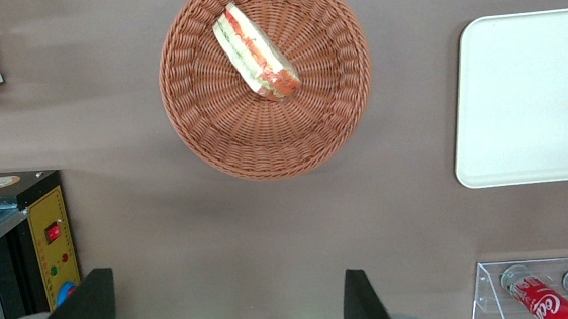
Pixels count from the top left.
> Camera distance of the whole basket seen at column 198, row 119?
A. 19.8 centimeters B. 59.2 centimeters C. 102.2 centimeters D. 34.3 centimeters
B
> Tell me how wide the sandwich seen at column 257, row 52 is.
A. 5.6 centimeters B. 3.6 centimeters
A
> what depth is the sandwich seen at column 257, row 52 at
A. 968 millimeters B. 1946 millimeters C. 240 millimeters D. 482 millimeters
D
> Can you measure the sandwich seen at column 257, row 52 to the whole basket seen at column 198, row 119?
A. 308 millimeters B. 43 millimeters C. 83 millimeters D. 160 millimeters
D
